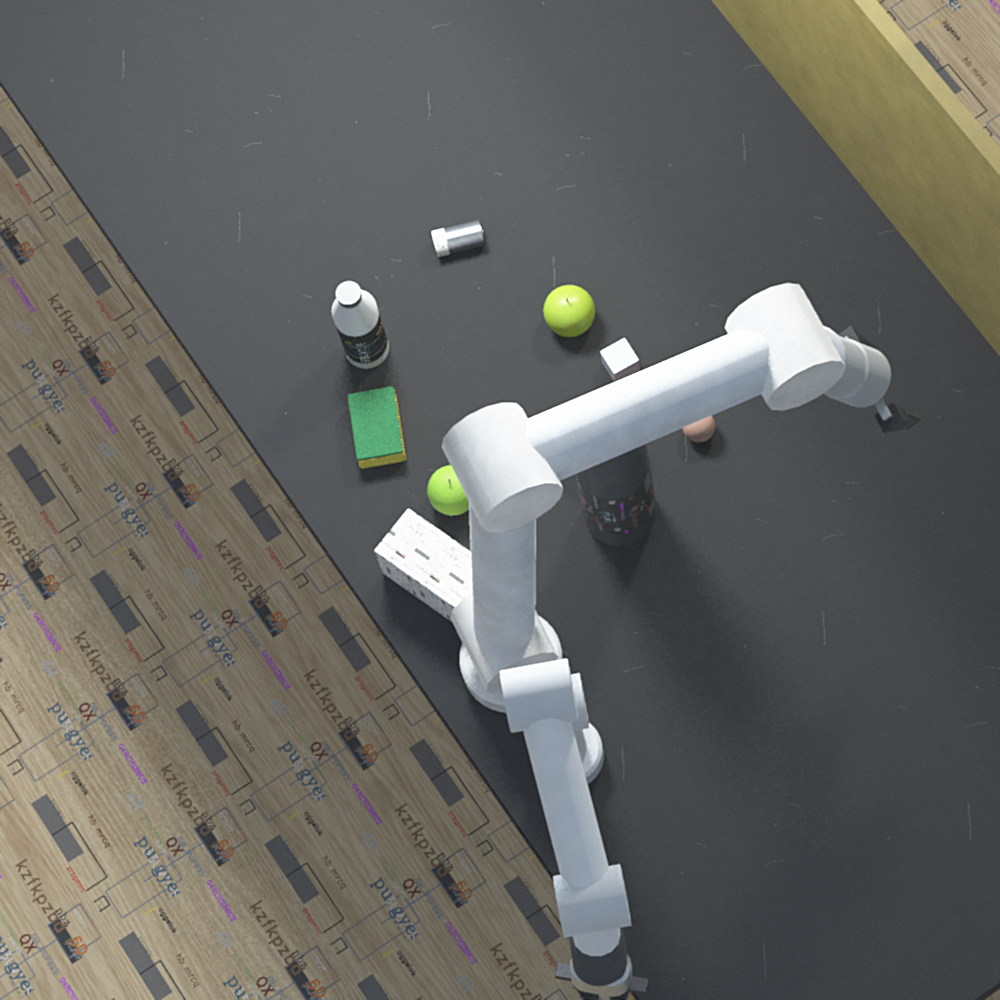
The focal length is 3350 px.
distance camera to the box located at column 426, row 563: 13.1 feet.
distance camera to the ball located at column 700, row 430: 13.3 feet.
distance camera to the sponge located at column 376, row 427: 13.5 feet.
